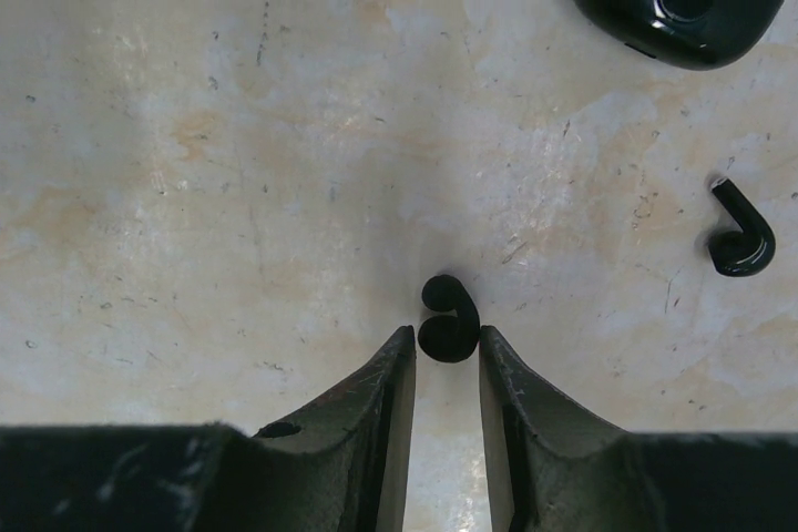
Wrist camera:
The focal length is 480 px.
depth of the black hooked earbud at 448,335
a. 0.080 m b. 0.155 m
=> b. 0.155 m
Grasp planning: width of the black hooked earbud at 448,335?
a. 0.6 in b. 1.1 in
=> a. 0.6 in
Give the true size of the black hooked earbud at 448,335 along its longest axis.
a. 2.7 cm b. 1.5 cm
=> a. 2.7 cm
